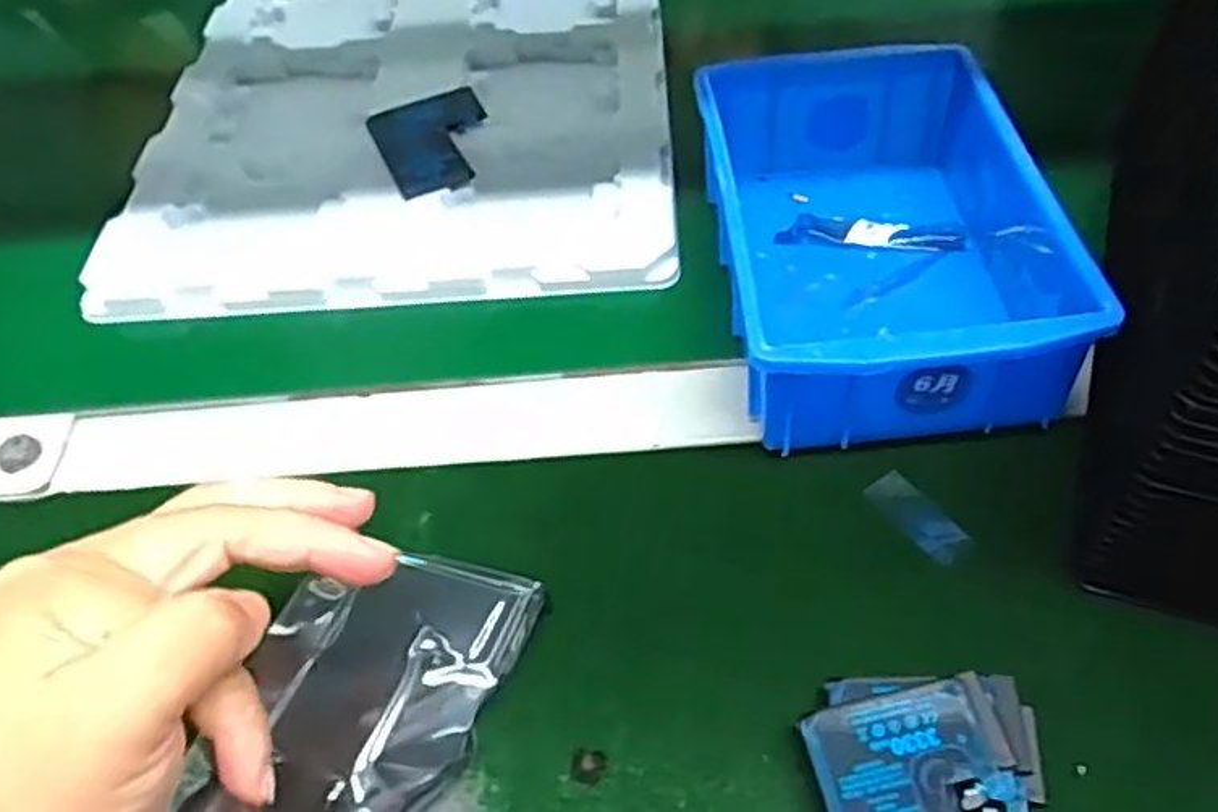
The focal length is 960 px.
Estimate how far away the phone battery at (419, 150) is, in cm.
50.4
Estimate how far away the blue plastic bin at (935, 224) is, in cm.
41.0
